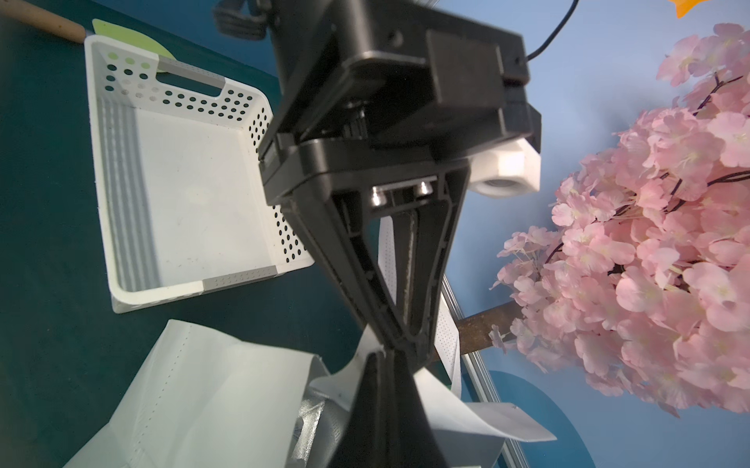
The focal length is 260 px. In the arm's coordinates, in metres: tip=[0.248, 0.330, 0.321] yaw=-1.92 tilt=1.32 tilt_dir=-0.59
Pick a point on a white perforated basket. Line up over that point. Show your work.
White perforated basket: pixel (193, 236)
Going straight down, the gripper lands at: (166, 443)
Gap right in the picture ≈ -0.069 m (as if seen from straight overhead; perspective puts the point's pixel right of the landing spot)
Gap up in the picture ≈ 0.202 m
Picture right, in the arm's axes = (cos(yaw), sin(yaw)) = (cos(-1.92), sin(-1.92)) = (-0.342, -0.940)
Picture up, in the arm's axes = (-sin(yaw), cos(yaw)) = (0.940, -0.342)
Move = gap right * picture right + gap up * picture up = -0.069 * (-0.342, -0.940) + 0.202 * (0.940, -0.342) = (0.213, -0.004) m
Goal = tip + move = (0.248, 0.330) + (0.213, -0.004) = (0.461, 0.326) m
Length of the move = sqrt(0.213^2 + (-0.004)^2) = 0.213 m
Already lined up (within 0.02 m)? 0.213 >= 0.02, so no
